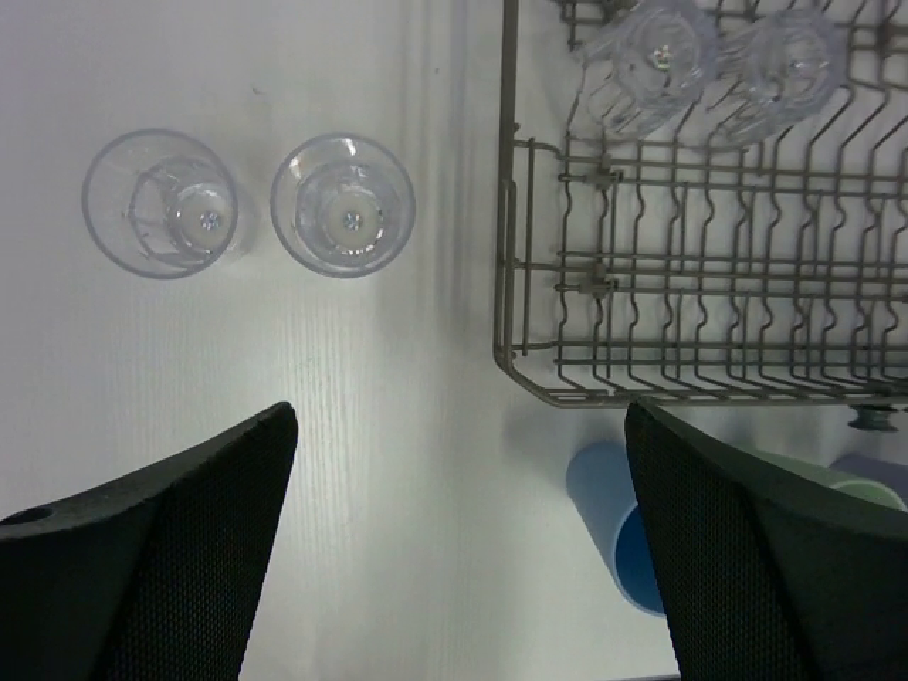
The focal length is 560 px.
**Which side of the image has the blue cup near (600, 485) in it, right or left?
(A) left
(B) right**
B

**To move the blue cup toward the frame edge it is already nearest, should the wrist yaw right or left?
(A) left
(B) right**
A

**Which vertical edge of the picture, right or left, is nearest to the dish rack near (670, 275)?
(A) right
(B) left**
A

